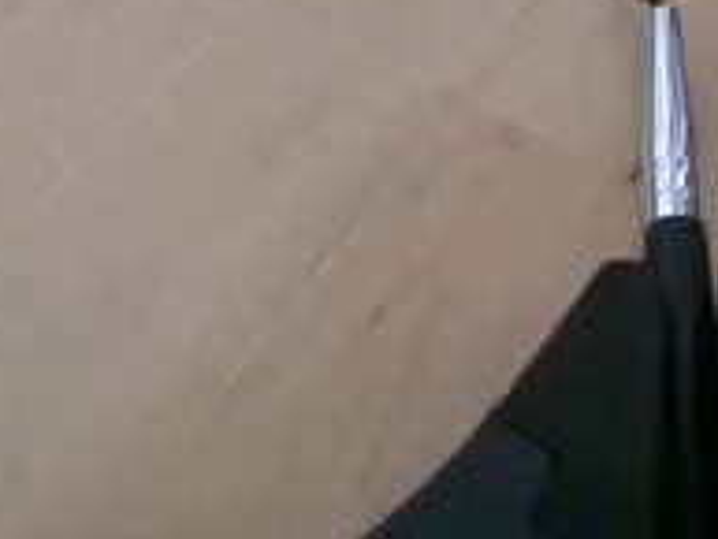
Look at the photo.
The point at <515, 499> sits 3 inches from the camera.
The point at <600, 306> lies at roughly 4 inches from the camera.
